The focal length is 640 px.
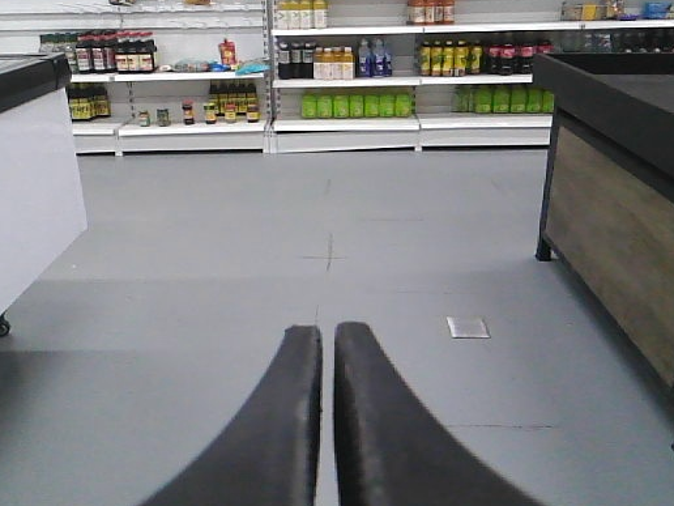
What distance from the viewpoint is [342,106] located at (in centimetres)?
392.4

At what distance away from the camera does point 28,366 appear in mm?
1833

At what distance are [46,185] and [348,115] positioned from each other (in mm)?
2545

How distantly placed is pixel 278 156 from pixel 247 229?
114.3cm

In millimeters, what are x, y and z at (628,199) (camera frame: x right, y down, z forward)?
(742, -138, 1668)

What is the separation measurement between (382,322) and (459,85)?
2374 mm

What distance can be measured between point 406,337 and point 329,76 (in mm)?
2267

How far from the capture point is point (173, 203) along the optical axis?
3.065 meters

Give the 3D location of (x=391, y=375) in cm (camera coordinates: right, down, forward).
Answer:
(0.8, 1.8, 9.7)

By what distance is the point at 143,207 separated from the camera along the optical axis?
303.4cm

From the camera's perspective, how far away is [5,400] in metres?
1.690

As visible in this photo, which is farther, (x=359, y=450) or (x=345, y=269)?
(x=345, y=269)

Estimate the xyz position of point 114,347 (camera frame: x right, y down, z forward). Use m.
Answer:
(-0.656, 0.276, 1.920)

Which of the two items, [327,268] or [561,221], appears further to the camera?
[327,268]

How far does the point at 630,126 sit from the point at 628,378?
0.681 metres

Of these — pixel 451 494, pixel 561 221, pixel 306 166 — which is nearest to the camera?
pixel 451 494

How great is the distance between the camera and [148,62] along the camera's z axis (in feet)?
12.312

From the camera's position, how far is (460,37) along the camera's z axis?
387.1cm

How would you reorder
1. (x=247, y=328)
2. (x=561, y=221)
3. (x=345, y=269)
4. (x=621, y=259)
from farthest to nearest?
1. (x=345, y=269)
2. (x=561, y=221)
3. (x=247, y=328)
4. (x=621, y=259)

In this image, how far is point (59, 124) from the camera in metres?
1.700

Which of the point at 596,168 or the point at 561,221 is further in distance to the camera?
the point at 561,221

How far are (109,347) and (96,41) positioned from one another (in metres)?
2.504

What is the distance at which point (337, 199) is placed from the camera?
308.9 centimetres
